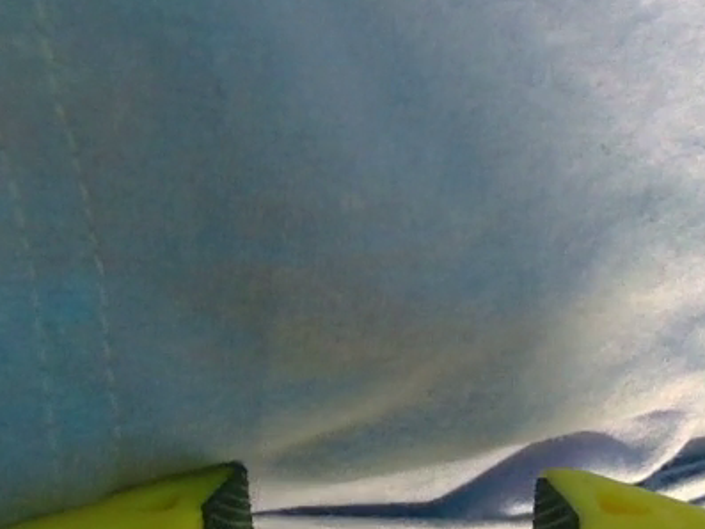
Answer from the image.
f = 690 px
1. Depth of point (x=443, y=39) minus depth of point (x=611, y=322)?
-2.5 centimeters
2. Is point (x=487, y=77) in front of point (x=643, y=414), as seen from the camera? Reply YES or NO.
YES
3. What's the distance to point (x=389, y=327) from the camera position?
10.0 centimeters
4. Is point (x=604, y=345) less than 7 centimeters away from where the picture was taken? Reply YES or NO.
NO
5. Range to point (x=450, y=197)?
10.0 centimeters
